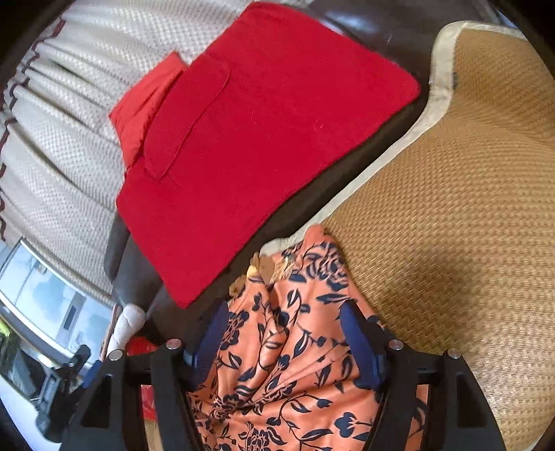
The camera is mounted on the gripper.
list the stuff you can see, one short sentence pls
I can see a patterned orange cloth, a red cushion-like item, a tan woven surface, a pale curtain, a window and black gripper parts.

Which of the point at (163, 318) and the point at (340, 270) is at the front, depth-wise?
point at (340, 270)

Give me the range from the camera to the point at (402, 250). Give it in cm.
20.9

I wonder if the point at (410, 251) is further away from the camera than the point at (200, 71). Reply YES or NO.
NO

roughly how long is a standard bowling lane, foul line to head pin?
About 18 m (60 ft)

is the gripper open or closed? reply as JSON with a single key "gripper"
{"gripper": "open"}

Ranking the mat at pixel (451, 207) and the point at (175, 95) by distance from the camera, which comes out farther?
point at (175, 95)

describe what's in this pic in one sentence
A tilted indoor view, with black gripper parts along the bottom edge, of an orange cloth with a dark floral pattern, a red cushion-like item on a dark surface, a tan woven surface, and a pale curtain by a window.

